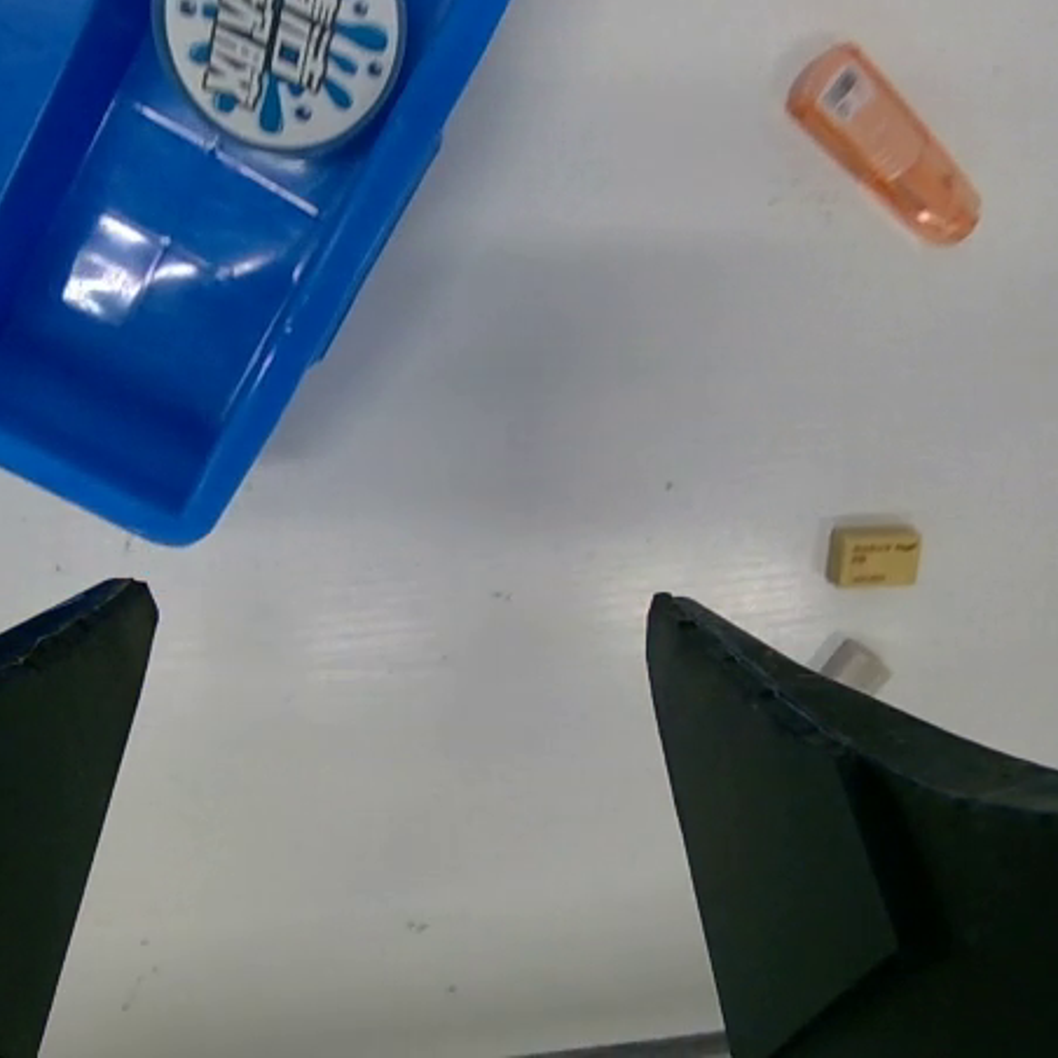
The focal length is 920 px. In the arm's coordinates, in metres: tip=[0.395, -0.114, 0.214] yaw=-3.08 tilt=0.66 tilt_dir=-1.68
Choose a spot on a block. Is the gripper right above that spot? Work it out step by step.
Block: at (869, 555)
Where the gripper would land: (348, 426)
Gap right in the image: about 0.204 m
Gap up in the image: about -0.052 m
Image right, in the arm's axes = (cos(yaw), sin(yaw)) = (cos(-3.08), sin(-3.08)) = (-0.998, -0.062)
Image up, in the arm's axes = (-sin(yaw), cos(yaw)) = (0.062, -0.998)
Move = gap right * image right + gap up * image up = 0.204 * (-0.998, -0.062) + (-0.052) * (0.062, -0.998) = (-0.207, 0.039) m
Goal = tip + move = (0.395, -0.114) + (-0.207, 0.039) = (0.188, -0.075) m
Length of the move = sqrt((-0.207)^2 + 0.039^2) = 0.211 m
Lined up (within 0.02 m)? 0.211 >= 0.02, so no
